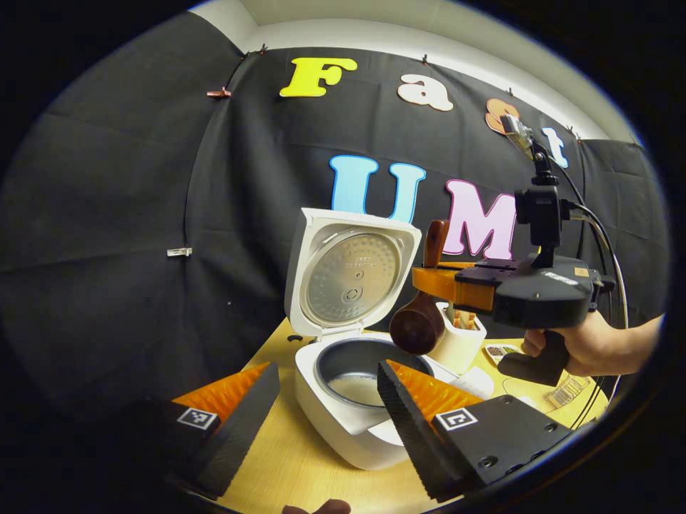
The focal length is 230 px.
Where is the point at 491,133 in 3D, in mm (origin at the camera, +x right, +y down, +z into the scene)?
(649, -598, 681)

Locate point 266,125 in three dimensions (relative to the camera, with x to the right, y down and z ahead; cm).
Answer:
(-27.6, -56.5, 68.8)

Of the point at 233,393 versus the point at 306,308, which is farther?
the point at 306,308

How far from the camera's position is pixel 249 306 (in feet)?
2.633

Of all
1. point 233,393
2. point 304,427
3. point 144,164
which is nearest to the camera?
point 233,393

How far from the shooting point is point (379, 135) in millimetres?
705

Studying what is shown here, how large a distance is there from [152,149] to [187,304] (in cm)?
67.6

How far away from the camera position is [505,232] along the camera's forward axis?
2.466ft

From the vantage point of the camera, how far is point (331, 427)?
0.774 feet

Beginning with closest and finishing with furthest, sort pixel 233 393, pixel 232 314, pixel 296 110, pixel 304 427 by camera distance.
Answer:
pixel 233 393 < pixel 304 427 < pixel 296 110 < pixel 232 314

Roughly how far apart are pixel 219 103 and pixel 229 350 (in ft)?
3.944

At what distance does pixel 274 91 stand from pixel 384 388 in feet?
3.451

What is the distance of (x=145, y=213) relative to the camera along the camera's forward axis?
50.9cm

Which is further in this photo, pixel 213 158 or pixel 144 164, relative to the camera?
pixel 213 158

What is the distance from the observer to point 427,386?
0.101 m

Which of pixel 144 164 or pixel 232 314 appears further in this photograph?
pixel 232 314

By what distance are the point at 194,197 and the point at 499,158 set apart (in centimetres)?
121.8

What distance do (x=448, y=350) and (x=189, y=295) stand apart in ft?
2.999

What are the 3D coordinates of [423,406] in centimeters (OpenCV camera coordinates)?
(4.0, 8.0, 8.1)

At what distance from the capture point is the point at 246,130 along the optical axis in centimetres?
68.0

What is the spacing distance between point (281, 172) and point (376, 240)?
53.3 centimetres

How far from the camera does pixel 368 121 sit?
0.695 m

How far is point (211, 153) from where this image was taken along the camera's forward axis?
682 mm
